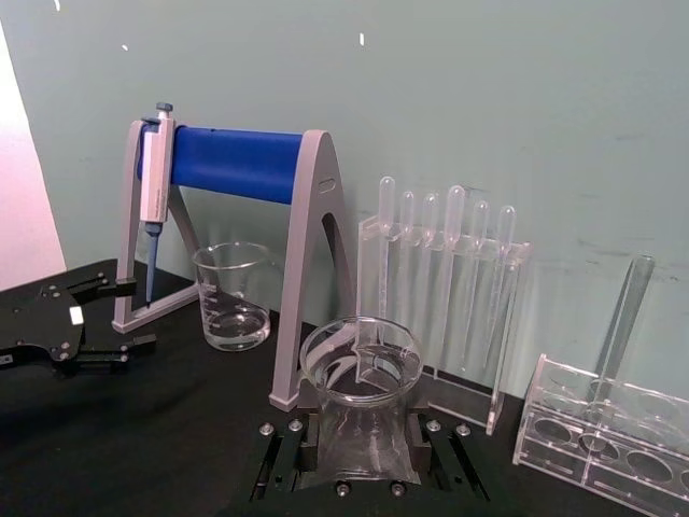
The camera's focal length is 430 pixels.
### From this vantage point, how far off is the spot at (x=593, y=111)? I need it in centimetres. A rough figure will do.
34 centimetres.

### Looking at this photo, what's the depth of the spot at (x=480, y=163)? I need it in centimetres. A rough figure will do.
40 centimetres.

### Compare the spot at (x=472, y=46) with the spot at (x=124, y=148): which one is closer to the camera?
The spot at (x=472, y=46).

### Any idea how far the spot at (x=637, y=57) is from the spot at (x=83, y=133)? I need it in centimetres. A rough figure will do.
86 centimetres.

### Estimate the real-world distance between the spot at (x=124, y=148) and the spot at (x=120, y=288). I need it in centimetres. A rough figure will do.
43 centimetres.

